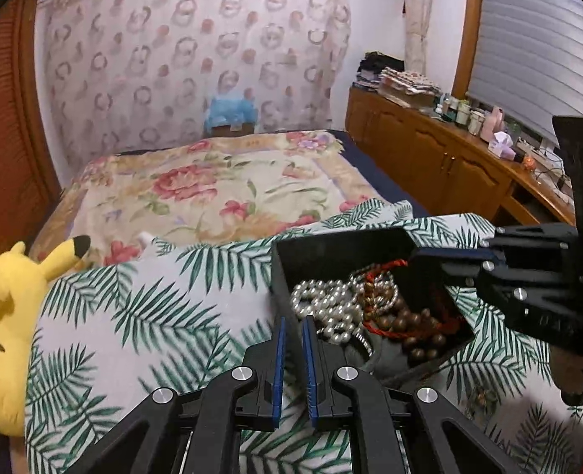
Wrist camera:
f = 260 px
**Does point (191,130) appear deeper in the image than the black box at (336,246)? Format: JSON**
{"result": true}

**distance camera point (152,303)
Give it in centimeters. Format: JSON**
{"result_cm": 21.2}

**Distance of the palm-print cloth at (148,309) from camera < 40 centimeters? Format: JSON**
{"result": true}

